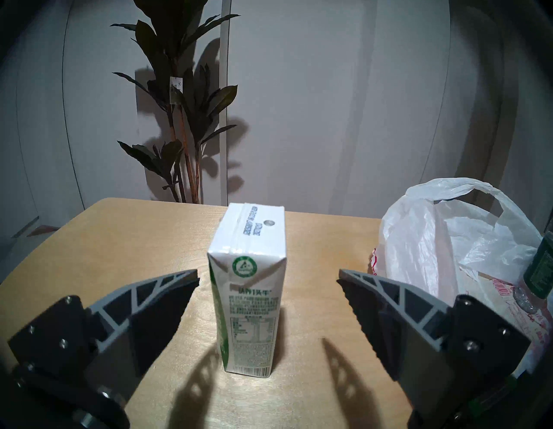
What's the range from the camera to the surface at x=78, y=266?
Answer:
0.223 m.
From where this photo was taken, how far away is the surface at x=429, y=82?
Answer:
1.024 m.
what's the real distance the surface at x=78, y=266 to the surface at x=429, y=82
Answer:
1.625 m.
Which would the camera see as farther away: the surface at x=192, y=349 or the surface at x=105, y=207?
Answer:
The surface at x=105, y=207.
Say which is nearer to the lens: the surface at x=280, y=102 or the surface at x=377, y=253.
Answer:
The surface at x=377, y=253.
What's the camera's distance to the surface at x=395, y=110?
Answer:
1.111 m.
